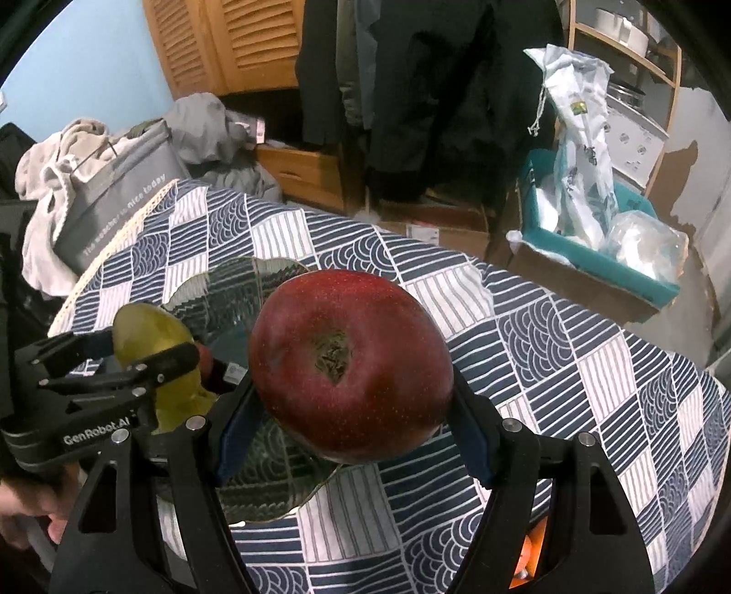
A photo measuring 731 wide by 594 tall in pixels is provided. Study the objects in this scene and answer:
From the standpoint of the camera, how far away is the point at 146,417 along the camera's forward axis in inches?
3.45

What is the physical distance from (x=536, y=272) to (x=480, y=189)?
28.8cm

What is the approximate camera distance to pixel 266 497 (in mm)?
181

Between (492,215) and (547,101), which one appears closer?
(547,101)

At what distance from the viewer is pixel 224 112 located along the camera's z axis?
610 mm

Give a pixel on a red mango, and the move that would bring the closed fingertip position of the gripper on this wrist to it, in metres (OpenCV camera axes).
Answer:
(350, 366), offset (-0.002, -0.016, -0.047)

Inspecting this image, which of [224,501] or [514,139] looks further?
[514,139]

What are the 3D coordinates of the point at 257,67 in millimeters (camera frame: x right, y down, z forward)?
(-253, -602, 530)

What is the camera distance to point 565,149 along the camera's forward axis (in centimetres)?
29.8

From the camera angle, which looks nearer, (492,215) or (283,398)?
(283,398)

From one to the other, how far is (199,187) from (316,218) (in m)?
0.24

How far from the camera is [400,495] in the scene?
0.520ft

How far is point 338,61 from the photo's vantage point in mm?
380

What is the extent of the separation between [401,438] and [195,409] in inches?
6.16

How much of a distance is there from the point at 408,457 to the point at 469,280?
0.17 meters

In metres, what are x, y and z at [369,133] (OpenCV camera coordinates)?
(0.032, -0.321, 0.491)

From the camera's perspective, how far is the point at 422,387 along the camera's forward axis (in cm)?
8.3

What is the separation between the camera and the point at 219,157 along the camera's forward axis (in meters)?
0.66

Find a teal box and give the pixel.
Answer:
(599, 256)
